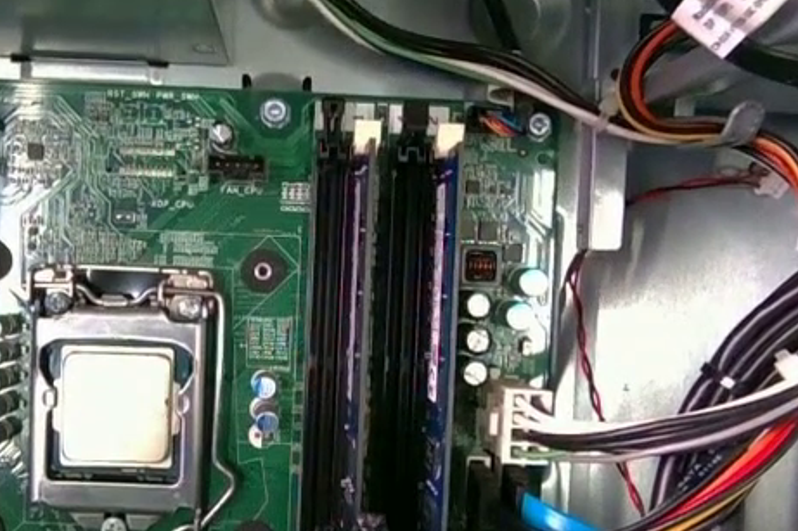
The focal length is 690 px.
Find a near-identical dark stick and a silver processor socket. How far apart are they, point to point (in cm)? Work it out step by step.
Near-identical dark stick: at (440, 336), depth ~ 16.9 cm
Silver processor socket: at (122, 403), depth ~ 18.4 cm
Gap across the image ~ 8.4 cm
Depth gap = 18.4 - 16.9 = 1.5 cm
Straight-line distance = sqrt(gap across the image**2 + depth gap**2) = sqrt(8.4**2 + 1.5**2) = 8.5 cm
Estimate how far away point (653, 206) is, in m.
0.205
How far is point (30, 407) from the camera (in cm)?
18.4
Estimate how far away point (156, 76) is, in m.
0.194
